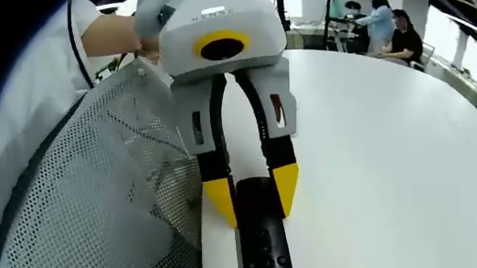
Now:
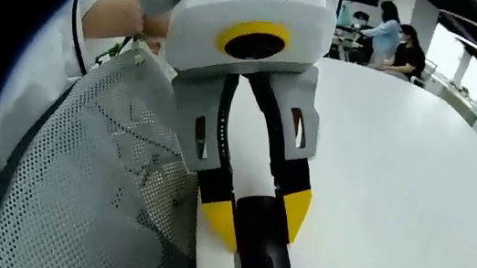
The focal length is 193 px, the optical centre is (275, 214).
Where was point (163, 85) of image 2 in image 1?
[163, 90]
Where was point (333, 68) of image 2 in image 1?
[329, 59]
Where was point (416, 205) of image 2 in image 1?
[415, 180]
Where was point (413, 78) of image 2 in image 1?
[412, 63]
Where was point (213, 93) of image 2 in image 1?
[204, 91]
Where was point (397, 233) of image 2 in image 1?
[395, 207]
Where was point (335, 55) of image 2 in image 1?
[333, 47]
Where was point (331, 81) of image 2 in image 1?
[326, 72]
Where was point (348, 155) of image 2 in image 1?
[343, 137]
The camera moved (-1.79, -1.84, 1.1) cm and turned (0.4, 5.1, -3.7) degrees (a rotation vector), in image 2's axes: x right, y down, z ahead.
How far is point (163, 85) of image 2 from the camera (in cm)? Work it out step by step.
Same point in image 1: (163, 90)
Lens distortion: too large to triangulate
Depth by eye: about 16.7 cm
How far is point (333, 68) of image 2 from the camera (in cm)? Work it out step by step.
Same point in image 1: (329, 59)
Lens distortion: too large to triangulate
Depth by eye: about 45.6 cm
